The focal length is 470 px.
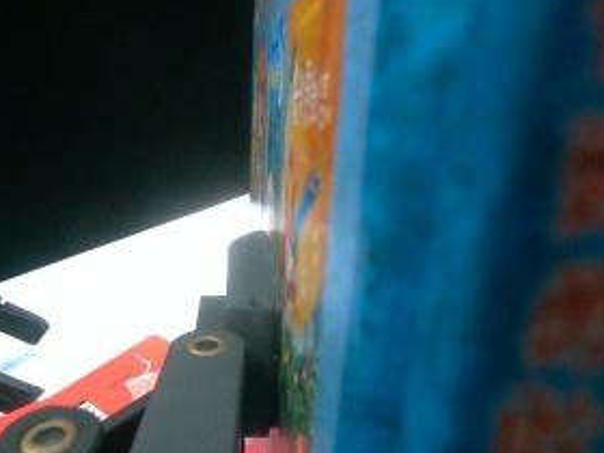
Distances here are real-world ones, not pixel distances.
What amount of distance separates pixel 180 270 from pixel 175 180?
99.4 centimetres

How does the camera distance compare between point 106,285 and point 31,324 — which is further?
point 106,285

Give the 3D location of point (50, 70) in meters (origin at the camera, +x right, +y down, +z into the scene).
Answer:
(-0.606, -0.379, 1.069)

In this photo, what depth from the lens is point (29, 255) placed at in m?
1.108

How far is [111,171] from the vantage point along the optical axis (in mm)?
1241

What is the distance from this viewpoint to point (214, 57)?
4.706 feet

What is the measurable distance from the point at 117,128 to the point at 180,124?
0.207 meters

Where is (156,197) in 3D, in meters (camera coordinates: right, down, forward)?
(-0.441, -0.088, 1.375)

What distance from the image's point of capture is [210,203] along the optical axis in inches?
60.38

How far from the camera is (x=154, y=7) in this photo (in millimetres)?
1257

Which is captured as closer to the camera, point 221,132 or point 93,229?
point 93,229

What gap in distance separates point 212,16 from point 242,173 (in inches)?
19.71

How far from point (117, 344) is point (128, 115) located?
1025 millimetres

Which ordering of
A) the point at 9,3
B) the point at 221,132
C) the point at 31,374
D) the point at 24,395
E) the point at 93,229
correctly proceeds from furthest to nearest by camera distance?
the point at 221,132 > the point at 93,229 > the point at 9,3 > the point at 31,374 > the point at 24,395

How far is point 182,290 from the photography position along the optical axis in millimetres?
441

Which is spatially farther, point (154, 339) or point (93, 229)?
point (93, 229)

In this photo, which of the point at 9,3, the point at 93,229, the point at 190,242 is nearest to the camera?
the point at 190,242

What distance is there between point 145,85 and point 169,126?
135mm

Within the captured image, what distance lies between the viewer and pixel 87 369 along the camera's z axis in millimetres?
337

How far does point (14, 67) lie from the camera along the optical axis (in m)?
1.003

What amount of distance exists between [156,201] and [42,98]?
43.5 centimetres

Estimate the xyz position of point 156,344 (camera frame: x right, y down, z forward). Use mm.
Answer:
(-102, 82, 315)

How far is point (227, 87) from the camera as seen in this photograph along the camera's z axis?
1.486 m
